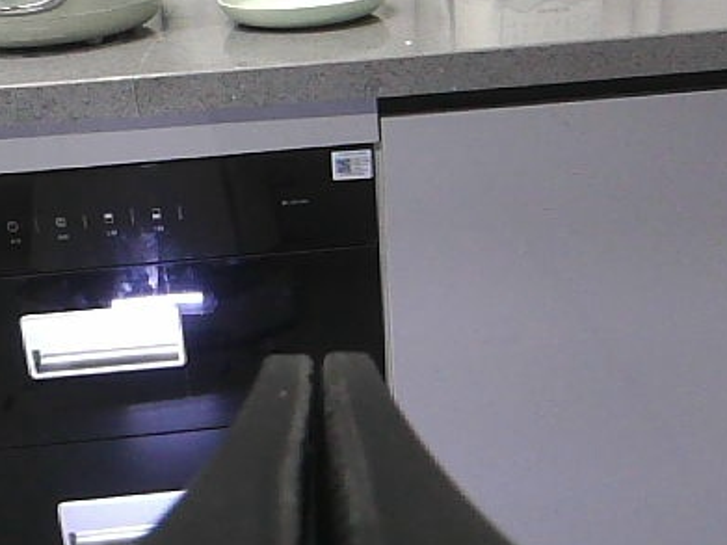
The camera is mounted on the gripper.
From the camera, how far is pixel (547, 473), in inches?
43.4 inches.

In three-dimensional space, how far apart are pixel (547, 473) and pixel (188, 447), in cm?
40.7 centimetres.

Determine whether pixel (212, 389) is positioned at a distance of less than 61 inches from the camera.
Yes.

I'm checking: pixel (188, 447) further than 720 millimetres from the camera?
Yes.

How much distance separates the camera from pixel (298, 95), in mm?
861 millimetres.

